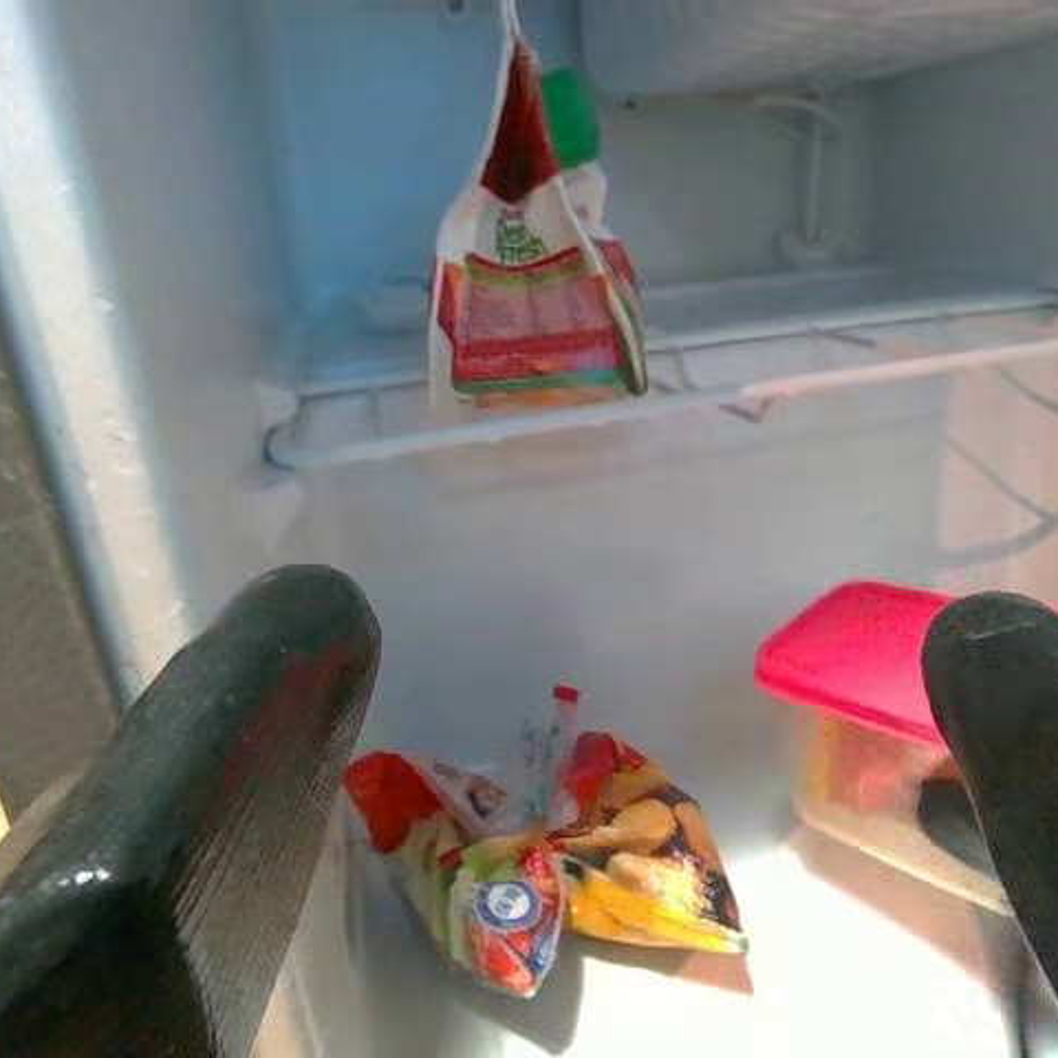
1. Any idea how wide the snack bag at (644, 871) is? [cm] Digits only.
4.7
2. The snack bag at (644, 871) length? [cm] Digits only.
7.1
